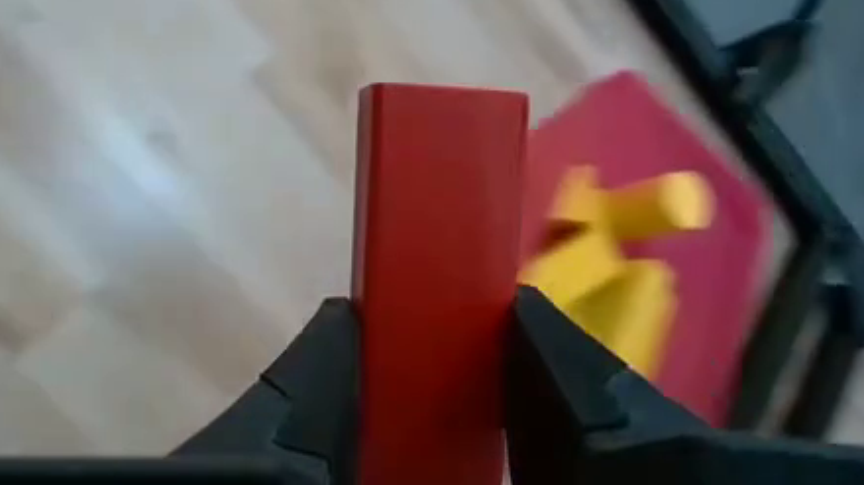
is the yellow block at 658,207 thinner than 1 cm across
(yes/no) Answer: No.
Measure the yellow block at 658,207 for me, longest side. Tell me briefly. Answer: End to end, the yellow block at 658,207 spans about 5.2 cm.
